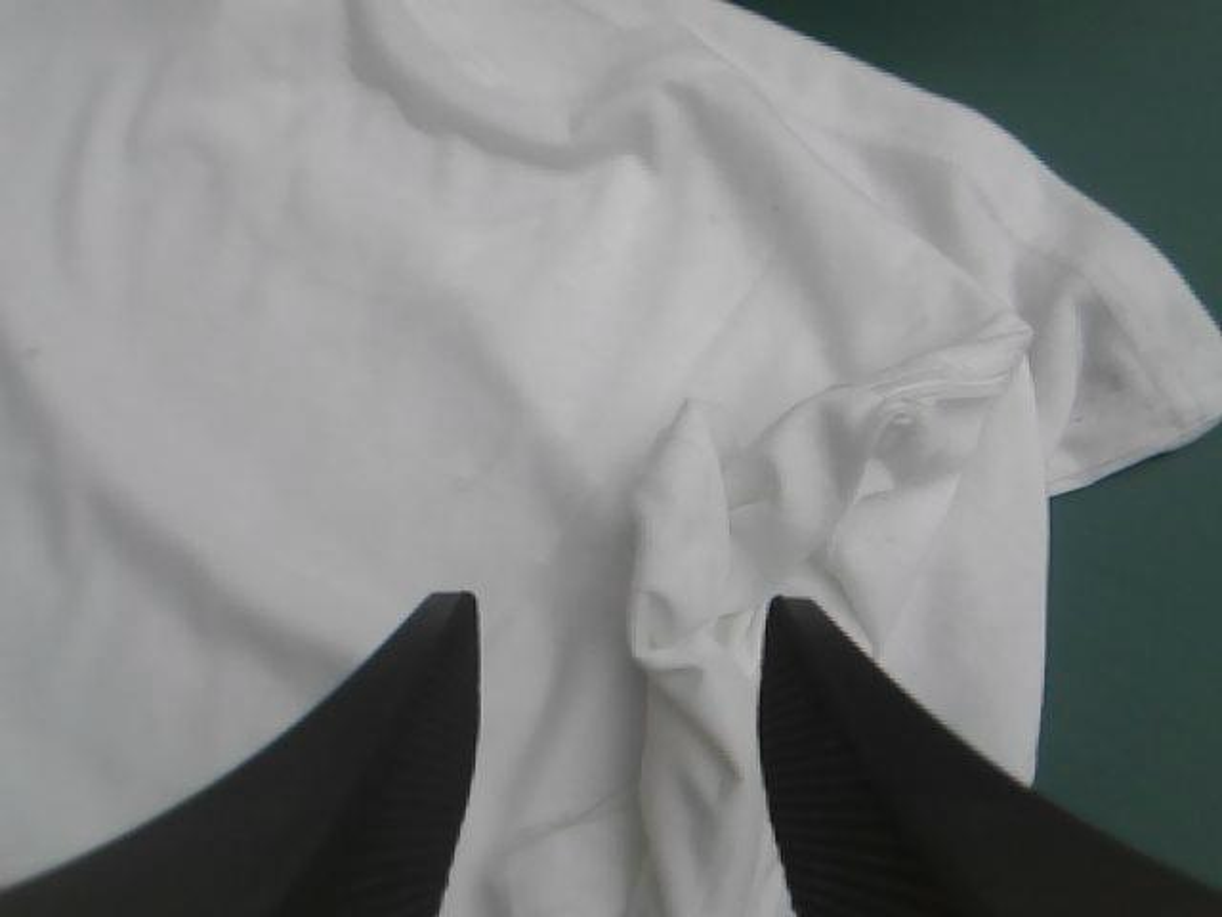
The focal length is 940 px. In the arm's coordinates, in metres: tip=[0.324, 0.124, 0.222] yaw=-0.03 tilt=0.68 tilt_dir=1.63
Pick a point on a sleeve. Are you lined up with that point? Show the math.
Sleeve: pixel (1127, 348)
Where the gripper would land, going straight down: (645, 689)
Error right in the picture ≈ 0.133 m
Error up in the picture ≈ 0.093 m
Picture right, in the arm's axes = (cos(yaw), sin(yaw)) = (cos(-0.03), sin(-0.03)) = (1.000, -0.030)
Picture up, in the arm's axes = (-sin(yaw), cos(yaw)) = (0.030, 1.000)
Move = error right · picture right + error up · picture up = 0.133 · (1.000, -0.030) + 0.093 · (0.030, 1.000) = (0.136, 0.089) m
Target = tip + move = (0.324, 0.124) + (0.136, 0.089) = (0.460, 0.213) m
Length of the move = √(0.136² + 0.089²) = 0.163 m
Lined up (within 0.02 m)? 0.163 ≥ 0.02, so no
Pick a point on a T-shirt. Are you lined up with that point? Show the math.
T-shirt: pixel (625, 319)
Where the gripper would land, going straight down: (645, 689)
Error right in the picture ≈ -0.006 m
Error up in the picture ≈ 0.106 m
Picture right, in the arm's axes = (cos(yaw), sin(yaw)) = (cos(-0.03), sin(-0.03)) = (1.000, -0.030)
Picture up, in the arm's axes = (-sin(yaw), cos(yaw)) = (0.030, 1.000)
Move = error right · picture right + error up · picture up = -0.006 · (1.000, -0.030) + 0.106 · (0.030, 1.000) = (-0.003, 0.106) m
Target = tip + move = (0.324, 0.124) + (-0.003, 0.106) = (0.321, 0.230) m
Length of the move = √((-0.003)² + 0.106²) = 0.106 m
Lined up (within 0.02 m)? 0.106 ≥ 0.02, so no
